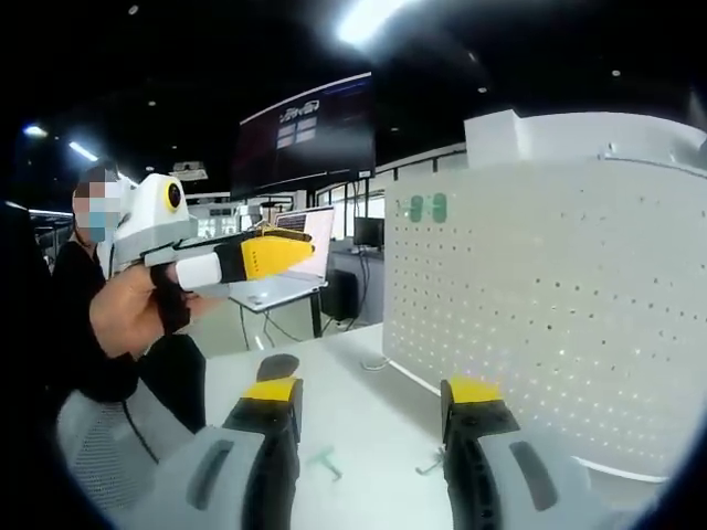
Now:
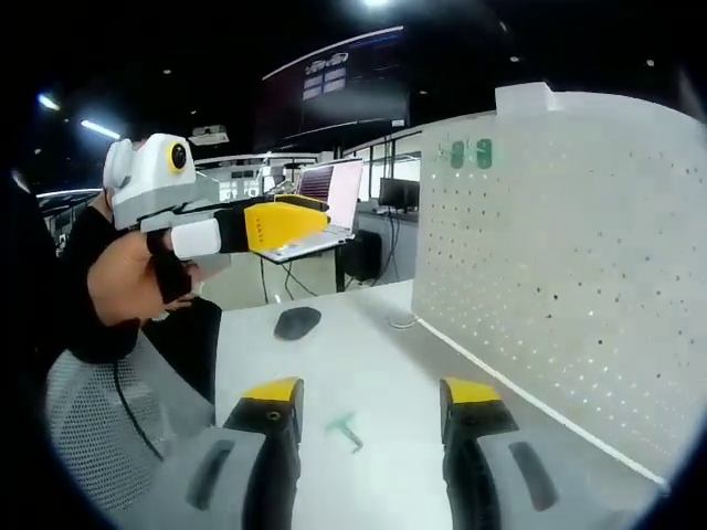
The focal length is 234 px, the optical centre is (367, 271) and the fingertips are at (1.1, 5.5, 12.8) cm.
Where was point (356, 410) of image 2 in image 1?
[336, 445]
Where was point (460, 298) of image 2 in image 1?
[426, 339]
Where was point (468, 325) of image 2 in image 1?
[434, 364]
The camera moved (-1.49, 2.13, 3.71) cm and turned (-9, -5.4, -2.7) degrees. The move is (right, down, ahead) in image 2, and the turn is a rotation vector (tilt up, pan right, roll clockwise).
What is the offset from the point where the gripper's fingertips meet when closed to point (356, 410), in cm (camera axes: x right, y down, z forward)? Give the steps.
Match in image 1: (336, 445)
Lens distortion: too large to triangulate
Depth ≈ 25.1 cm
Right of the camera ≈ -1.3 cm
Down from the camera ≈ 17.1 cm
Offset = (right, down, depth) − fingertips = (-1.3, 17.1, 25.1) − (1.1, 5.5, 12.8) = (-2.4, 11.6, 12.3) cm
Would the fingertips close on that exact spot? no
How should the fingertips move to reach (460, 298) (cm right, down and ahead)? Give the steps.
Match in image 1: (426, 339)
Lens distortion: too large to triangulate
Depth ≈ 35.2 cm
Right of the camera ≈ 14.8 cm
Down from the camera ≈ 4.4 cm
Offset = (right, down, depth) − fingertips = (14.8, 4.4, 35.2) − (1.1, 5.5, 12.8) = (13.7, -1.1, 22.4) cm
Would the fingertips close on that exact spot? no
